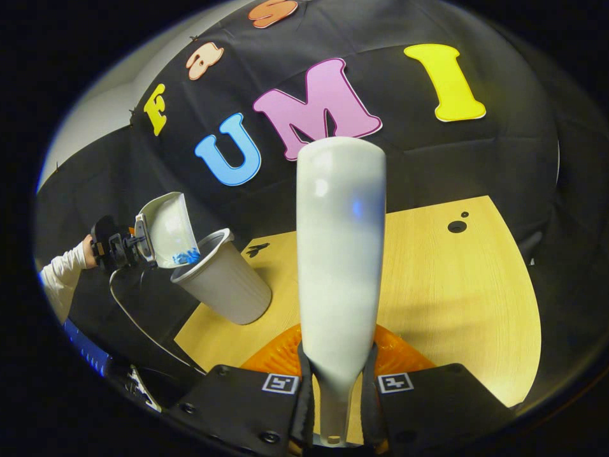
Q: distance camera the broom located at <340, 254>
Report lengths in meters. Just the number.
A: 0.078
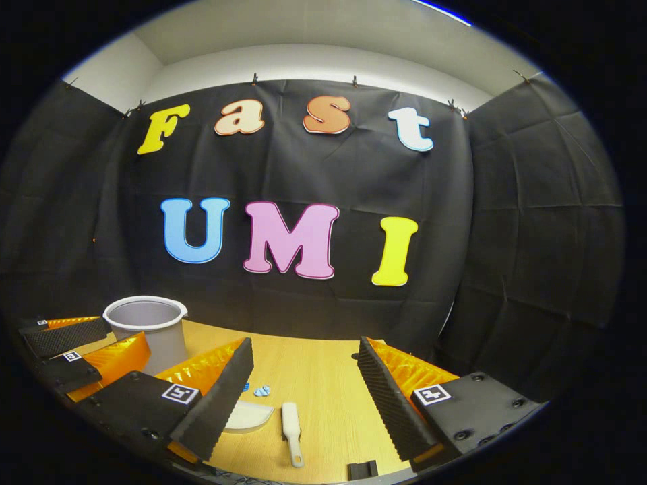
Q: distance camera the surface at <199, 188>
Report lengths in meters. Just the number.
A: 0.708
